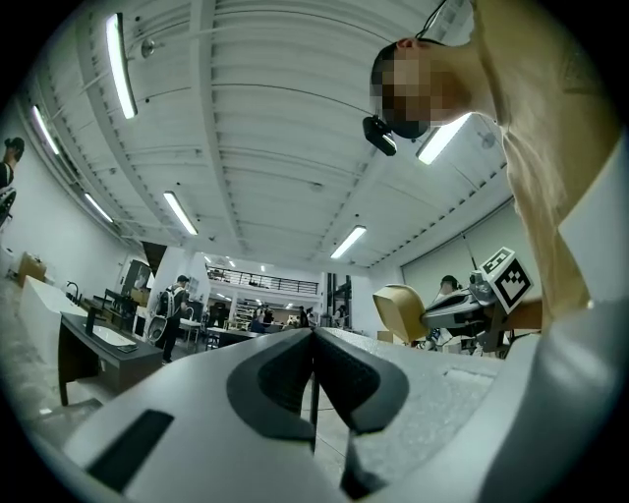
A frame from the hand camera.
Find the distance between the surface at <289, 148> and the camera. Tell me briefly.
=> Close to 1.52 metres.
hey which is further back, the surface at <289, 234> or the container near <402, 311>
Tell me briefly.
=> That's the surface at <289, 234>.
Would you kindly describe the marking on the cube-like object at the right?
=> It has a black and white square marker pattern, like a fiducial tag.
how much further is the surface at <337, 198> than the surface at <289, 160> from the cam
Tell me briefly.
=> Depth difference is 0.54 metres.
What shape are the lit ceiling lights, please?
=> Long and narrow
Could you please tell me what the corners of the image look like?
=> Dark and vignetted
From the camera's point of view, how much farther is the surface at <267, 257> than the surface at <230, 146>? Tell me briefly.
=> Looks like 2.56 metres.
